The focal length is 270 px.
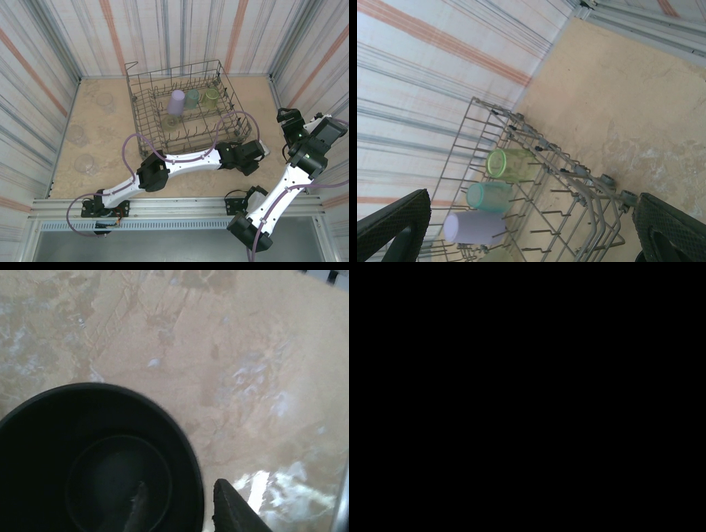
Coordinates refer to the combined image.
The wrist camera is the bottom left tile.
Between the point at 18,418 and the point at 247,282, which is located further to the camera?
the point at 247,282

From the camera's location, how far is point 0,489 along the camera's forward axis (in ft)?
0.33

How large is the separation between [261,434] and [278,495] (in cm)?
4.4

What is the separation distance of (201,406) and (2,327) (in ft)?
0.54

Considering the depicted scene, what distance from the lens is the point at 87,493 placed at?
0.14 meters

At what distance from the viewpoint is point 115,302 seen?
0.21 m

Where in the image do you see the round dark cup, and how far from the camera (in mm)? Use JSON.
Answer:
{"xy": [44, 443], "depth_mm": 115}

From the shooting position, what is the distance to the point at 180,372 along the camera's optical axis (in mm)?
203

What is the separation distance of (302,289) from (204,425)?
15.3cm

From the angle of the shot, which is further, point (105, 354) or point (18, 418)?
point (105, 354)

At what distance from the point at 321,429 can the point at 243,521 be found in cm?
16.7

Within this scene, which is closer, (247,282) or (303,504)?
(303,504)

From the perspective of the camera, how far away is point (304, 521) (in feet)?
0.60

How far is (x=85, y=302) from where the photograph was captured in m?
0.21

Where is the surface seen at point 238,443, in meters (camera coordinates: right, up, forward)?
(0.047, -0.031, 0.192)

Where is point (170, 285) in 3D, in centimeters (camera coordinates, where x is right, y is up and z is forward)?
(-0.3, 9.7, 22.2)

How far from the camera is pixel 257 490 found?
184 millimetres

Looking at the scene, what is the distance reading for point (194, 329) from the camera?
0.700 feet
